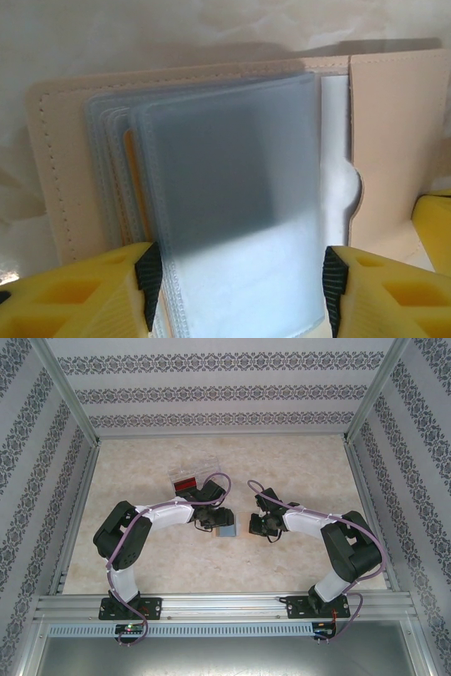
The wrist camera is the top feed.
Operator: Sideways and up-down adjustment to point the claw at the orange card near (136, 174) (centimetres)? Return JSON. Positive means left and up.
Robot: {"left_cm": 3.0, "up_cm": 2.3}
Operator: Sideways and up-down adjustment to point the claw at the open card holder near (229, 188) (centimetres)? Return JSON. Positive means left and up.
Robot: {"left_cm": 0.4, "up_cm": 1.5}
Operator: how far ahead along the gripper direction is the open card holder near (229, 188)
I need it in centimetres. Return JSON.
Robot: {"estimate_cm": 1.4}
